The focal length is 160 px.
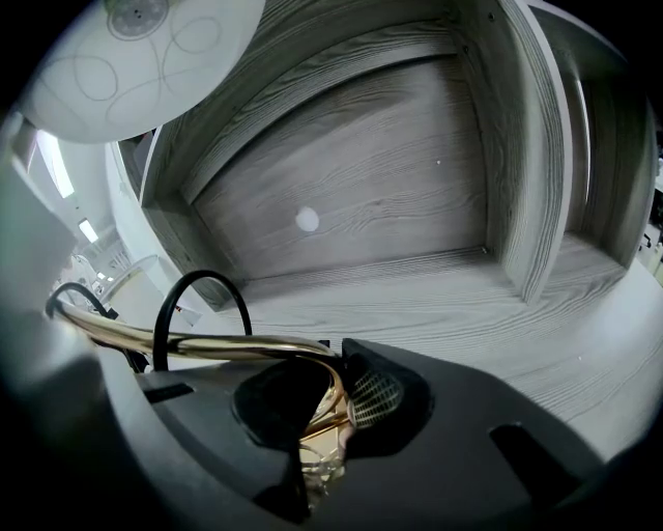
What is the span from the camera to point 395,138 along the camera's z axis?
146 millimetres

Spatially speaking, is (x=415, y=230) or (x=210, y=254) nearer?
(x=415, y=230)

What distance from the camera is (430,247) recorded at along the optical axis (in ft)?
0.691

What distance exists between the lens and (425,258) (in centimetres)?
19.6

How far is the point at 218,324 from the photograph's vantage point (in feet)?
0.906

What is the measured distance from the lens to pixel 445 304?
0.132 meters

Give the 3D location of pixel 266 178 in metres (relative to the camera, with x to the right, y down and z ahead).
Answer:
(-0.109, -0.138, 0.221)

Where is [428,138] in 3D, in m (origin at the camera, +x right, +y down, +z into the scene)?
(0.107, -0.144, 0.133)

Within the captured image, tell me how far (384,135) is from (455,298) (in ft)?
0.642

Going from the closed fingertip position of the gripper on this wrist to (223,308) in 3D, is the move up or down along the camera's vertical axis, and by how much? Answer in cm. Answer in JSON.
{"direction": "down", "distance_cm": 5.5}

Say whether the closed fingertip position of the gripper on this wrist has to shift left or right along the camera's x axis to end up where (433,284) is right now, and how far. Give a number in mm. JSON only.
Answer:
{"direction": "right", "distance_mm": 118}

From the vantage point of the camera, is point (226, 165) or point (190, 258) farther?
point (190, 258)

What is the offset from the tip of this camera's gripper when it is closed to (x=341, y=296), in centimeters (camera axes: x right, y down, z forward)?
(1.6, -1.0, 10.1)

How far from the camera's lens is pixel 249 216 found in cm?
27.7

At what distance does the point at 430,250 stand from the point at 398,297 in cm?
10.4

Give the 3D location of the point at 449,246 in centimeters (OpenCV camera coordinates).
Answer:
(16.8, -2.6, 19.9)

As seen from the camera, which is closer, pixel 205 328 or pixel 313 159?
pixel 313 159

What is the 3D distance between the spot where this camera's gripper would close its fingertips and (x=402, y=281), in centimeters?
12.2

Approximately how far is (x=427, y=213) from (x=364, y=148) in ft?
0.382

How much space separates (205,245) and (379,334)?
43.0 centimetres

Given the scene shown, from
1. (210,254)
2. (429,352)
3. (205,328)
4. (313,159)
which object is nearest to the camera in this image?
(429,352)

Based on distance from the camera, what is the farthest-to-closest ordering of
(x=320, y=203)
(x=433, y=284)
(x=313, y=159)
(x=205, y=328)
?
(x=205, y=328) → (x=320, y=203) → (x=313, y=159) → (x=433, y=284)

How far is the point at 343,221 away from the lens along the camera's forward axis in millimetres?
231

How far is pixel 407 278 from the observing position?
0.183 meters

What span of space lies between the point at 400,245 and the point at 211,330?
0.399 metres

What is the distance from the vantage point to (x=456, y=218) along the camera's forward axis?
17.5 cm

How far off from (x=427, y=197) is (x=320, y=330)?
0.212 metres
